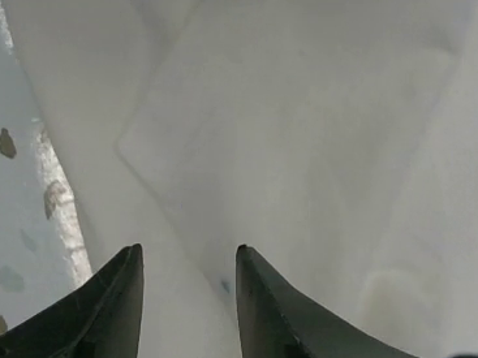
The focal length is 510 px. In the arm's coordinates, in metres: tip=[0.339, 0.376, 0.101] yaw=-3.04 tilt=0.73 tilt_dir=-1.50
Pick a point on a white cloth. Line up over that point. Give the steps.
White cloth: at (334, 73)
Going straight down, the gripper lands at: (185, 210)
Offset right in the picture ≈ 0.064 m
Offset up in the picture ≈ 0.061 m
Picture right, in the arm's axes = (cos(yaw), sin(yaw)) = (cos(-3.04), sin(-3.04)) = (-0.995, -0.101)
Picture up, in the arm's axes = (-sin(yaw), cos(yaw)) = (0.101, -0.995)
Move = offset right × picture right + offset up × picture up = 0.064 × (-0.995, -0.101) + 0.061 × (0.101, -0.995) = (-0.058, -0.067) m
New position = tip + move = (0.339, 0.376) + (-0.058, -0.067) = (0.281, 0.309) m
Distance to move = √((-0.058)² + (-0.067)²) = 0.089 m
Lined up before the move (within 0.02 m)? 0.089 ≥ 0.02, so no
